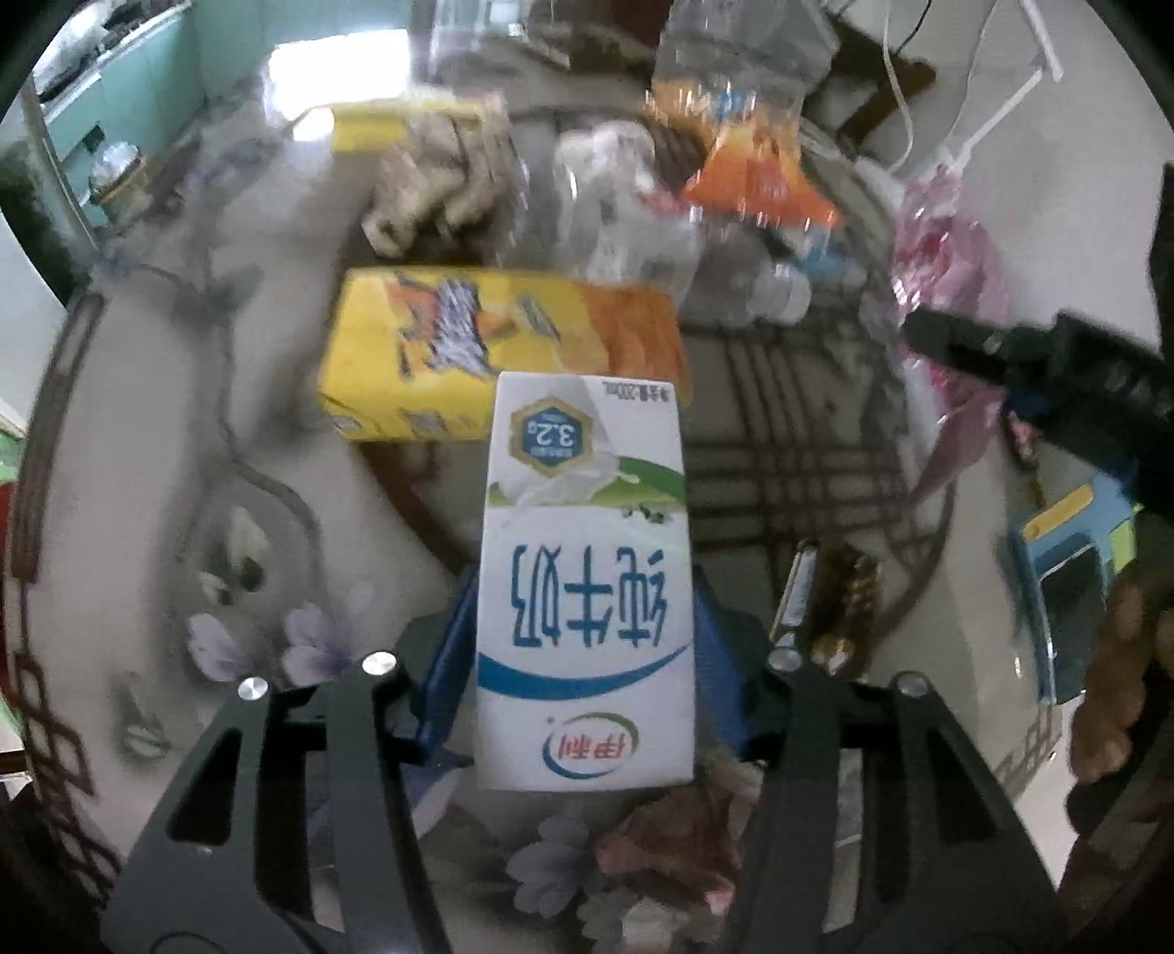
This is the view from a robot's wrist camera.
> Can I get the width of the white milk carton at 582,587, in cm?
Approx. 5.1 centimetres
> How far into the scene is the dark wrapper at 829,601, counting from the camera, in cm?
Approx. 17.2 centimetres
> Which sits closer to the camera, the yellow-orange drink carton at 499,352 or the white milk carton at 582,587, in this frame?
The white milk carton
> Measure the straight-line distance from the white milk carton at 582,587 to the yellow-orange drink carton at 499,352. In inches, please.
Approx. 3.4 inches
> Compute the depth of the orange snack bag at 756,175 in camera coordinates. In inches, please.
Approx. 9.3 inches
